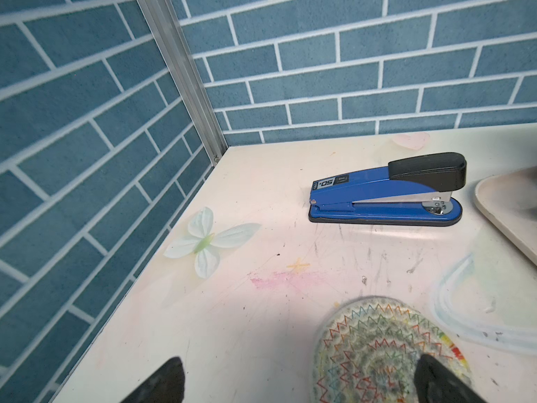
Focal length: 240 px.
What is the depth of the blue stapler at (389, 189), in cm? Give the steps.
Physical size ~ 14.1 cm
Edge pixels: (311, 189), (458, 189)
Size in the image = 458 - 311 = 147 px
Distance from the camera = focal length * physical size / size in the image = 240 * 14.1 / 147 = 23.0 cm
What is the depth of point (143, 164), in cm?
37.3
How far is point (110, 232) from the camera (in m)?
0.322
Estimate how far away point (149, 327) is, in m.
0.223
